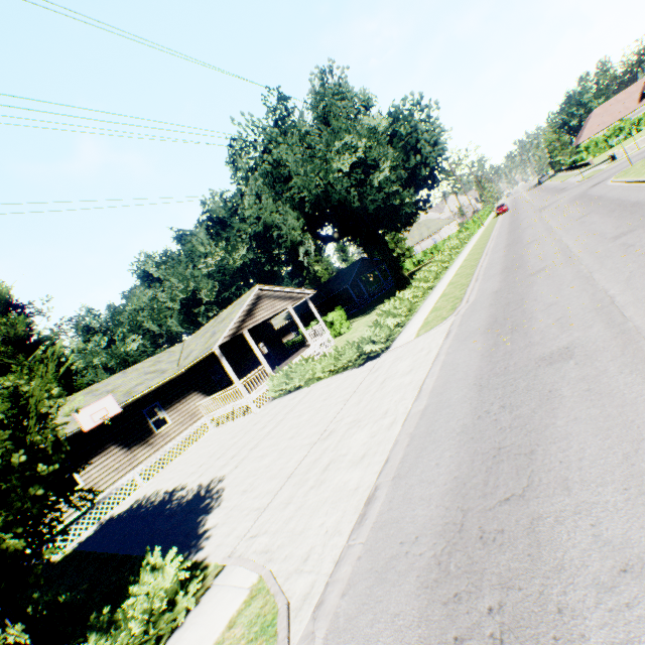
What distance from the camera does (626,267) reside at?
8906 mm

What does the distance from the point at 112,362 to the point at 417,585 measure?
6923 cm

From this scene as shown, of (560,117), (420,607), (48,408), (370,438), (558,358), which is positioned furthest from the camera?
(560,117)

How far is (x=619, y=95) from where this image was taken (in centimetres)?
6462

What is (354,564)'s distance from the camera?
4805 millimetres

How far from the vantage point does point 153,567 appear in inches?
240

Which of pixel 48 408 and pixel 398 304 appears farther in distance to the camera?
pixel 398 304

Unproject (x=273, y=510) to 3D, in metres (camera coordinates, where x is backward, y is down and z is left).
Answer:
(-7.57, 4.41, 1.15)

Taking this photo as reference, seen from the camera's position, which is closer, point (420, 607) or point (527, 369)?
point (420, 607)

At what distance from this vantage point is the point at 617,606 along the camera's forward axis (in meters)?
2.81

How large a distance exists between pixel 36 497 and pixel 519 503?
750 centimetres

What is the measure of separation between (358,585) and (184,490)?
10.8 metres

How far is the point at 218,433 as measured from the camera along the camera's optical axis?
19.6m

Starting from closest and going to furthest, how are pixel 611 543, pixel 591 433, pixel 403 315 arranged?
pixel 611 543, pixel 591 433, pixel 403 315

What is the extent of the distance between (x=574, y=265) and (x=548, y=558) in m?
11.3

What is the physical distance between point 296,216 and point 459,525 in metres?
28.9

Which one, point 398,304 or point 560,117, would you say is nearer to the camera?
point 398,304

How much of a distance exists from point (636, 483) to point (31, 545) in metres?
8.28

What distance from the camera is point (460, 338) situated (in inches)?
438

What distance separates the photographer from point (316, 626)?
166 inches

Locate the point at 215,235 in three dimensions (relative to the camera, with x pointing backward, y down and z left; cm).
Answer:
(-5400, -1460, 1797)

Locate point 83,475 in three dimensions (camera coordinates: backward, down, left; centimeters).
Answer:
(-1586, 751, 1177)

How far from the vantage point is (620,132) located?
52781 millimetres
